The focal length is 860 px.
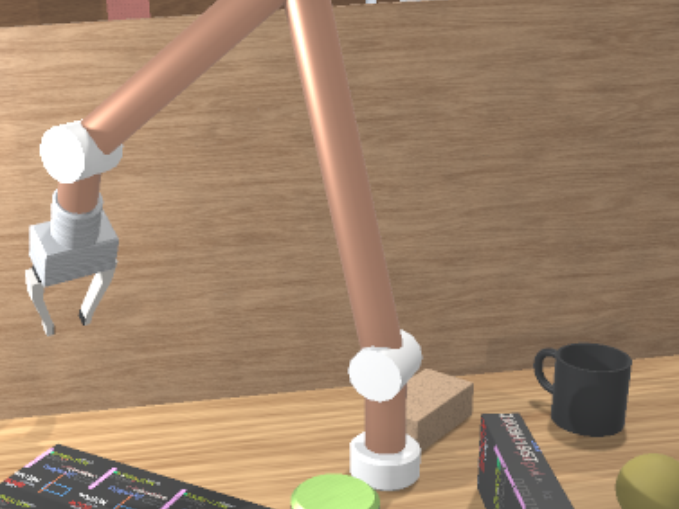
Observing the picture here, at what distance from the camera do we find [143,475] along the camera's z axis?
76.5 centimetres

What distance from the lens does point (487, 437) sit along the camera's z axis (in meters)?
0.814

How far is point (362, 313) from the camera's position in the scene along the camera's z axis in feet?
2.673

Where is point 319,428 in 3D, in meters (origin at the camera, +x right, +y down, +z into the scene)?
(-0.024, 0.199, 0.969)

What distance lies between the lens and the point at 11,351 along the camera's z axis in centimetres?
122.1

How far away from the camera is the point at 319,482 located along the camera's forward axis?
64.9 centimetres

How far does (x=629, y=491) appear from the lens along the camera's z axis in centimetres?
78.7

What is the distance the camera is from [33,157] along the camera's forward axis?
1146mm

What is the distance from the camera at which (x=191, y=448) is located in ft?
3.031
